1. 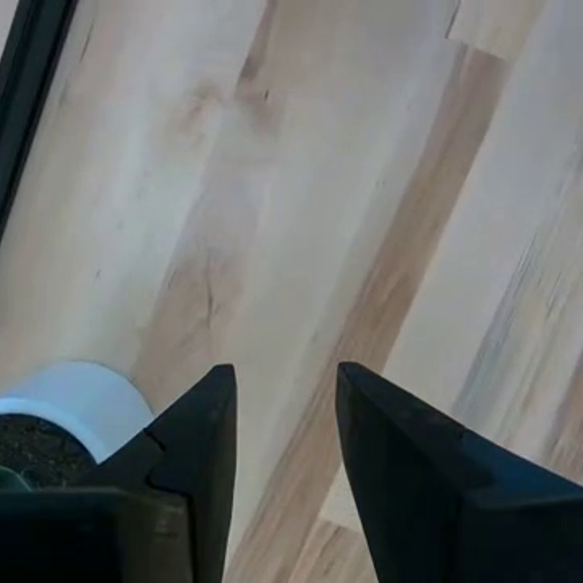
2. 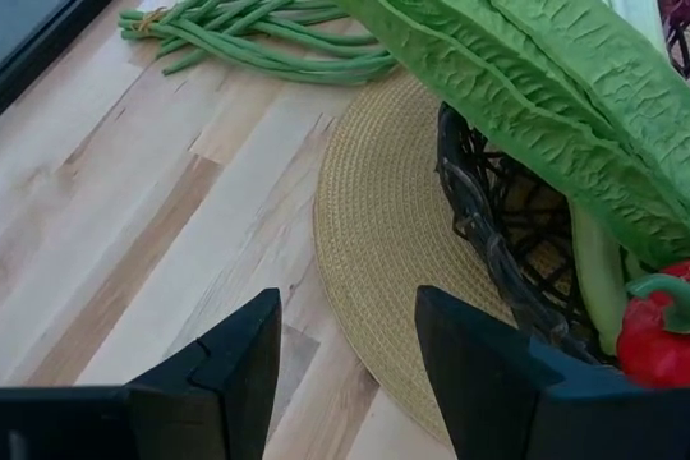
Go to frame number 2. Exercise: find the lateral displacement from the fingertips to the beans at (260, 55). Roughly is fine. 2 in left
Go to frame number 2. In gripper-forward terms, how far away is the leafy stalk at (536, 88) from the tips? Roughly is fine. About 3 in
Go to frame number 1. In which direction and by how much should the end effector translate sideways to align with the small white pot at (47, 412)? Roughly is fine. 4 in left
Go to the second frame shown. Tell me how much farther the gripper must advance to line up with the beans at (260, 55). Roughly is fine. About 12 in
